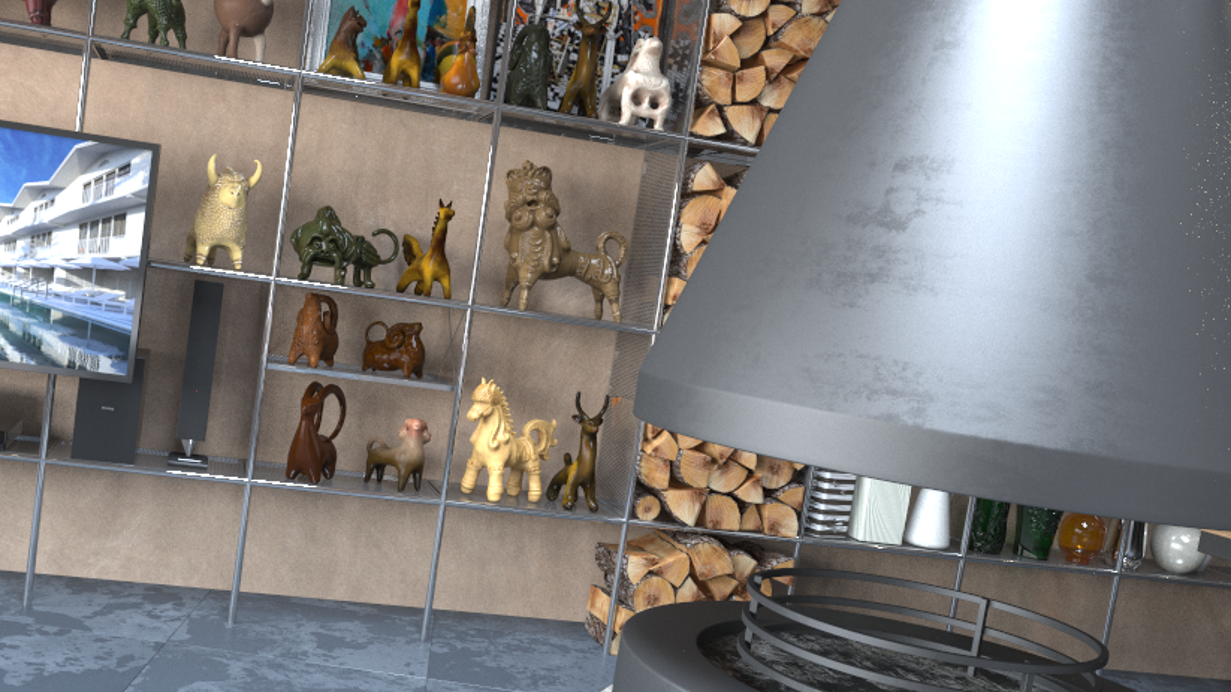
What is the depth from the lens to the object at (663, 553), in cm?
414.0
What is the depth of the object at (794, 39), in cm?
400.1
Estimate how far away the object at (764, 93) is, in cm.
405.1
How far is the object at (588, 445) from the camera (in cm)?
405.3
